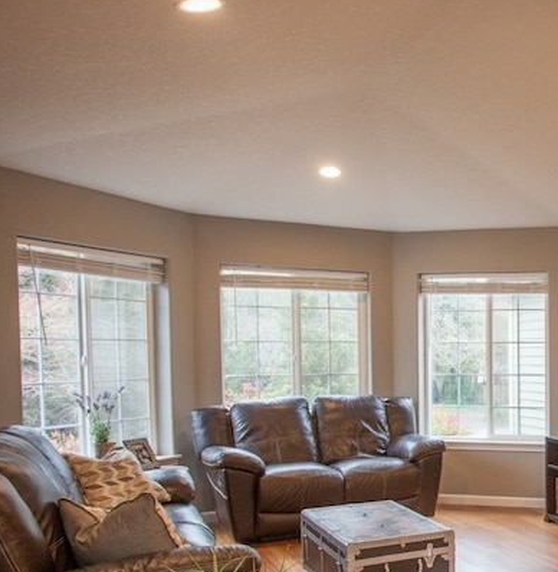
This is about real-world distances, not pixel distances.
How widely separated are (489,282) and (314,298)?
1.52 meters

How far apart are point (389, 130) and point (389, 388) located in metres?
2.54

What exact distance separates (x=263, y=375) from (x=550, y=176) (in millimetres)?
2681

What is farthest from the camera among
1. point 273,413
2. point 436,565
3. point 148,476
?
point 273,413

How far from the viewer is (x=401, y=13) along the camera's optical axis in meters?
2.70

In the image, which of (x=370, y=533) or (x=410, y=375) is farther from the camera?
(x=410, y=375)

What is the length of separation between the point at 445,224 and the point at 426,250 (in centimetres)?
30

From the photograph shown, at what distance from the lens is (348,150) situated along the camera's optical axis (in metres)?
4.15

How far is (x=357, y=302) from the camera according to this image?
5.74m

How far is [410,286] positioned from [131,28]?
12.3 feet

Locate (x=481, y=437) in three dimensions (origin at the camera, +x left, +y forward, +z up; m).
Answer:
(-1.75, 5.42, -1.31)

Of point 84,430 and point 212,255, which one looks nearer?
point 84,430

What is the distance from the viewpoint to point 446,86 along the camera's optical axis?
11.3 ft

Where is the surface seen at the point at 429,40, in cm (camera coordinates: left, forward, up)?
(-69, 301, 111)

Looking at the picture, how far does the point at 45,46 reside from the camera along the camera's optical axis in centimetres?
253

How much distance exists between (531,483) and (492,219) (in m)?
2.20

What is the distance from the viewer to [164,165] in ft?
13.5

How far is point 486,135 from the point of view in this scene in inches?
155

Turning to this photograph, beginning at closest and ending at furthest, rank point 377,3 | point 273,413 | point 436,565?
point 377,3
point 436,565
point 273,413

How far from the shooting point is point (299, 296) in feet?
18.3

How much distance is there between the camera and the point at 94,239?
4.40 meters

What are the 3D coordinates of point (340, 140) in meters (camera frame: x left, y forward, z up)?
(-0.38, 4.01, 0.88)

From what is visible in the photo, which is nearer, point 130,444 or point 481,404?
point 130,444
